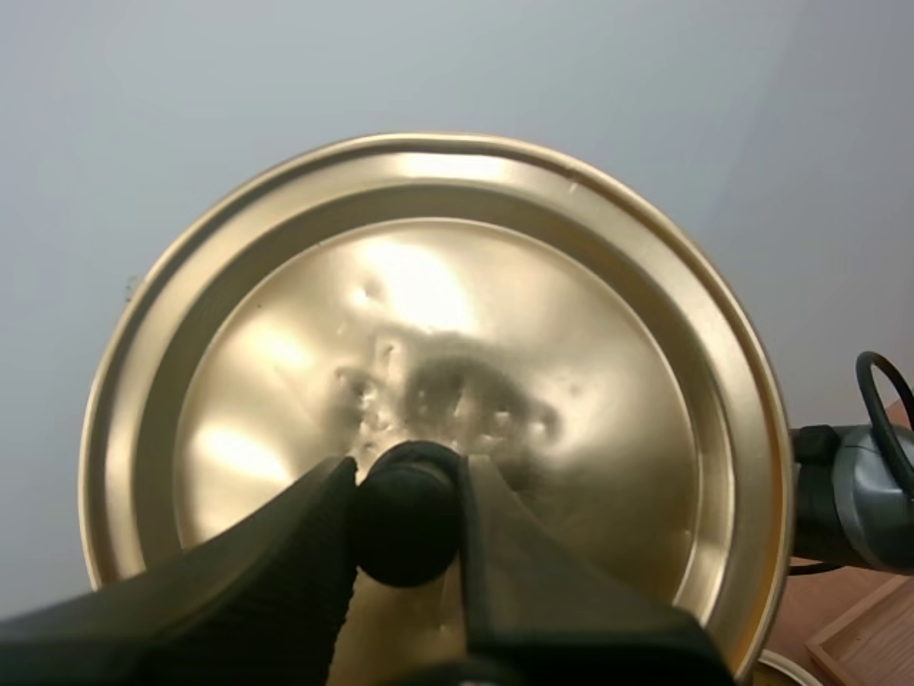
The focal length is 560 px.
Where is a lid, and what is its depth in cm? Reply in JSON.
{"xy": [474, 293], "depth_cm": 14.4}
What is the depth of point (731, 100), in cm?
45.1
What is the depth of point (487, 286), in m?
0.14
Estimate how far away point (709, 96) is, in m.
0.45
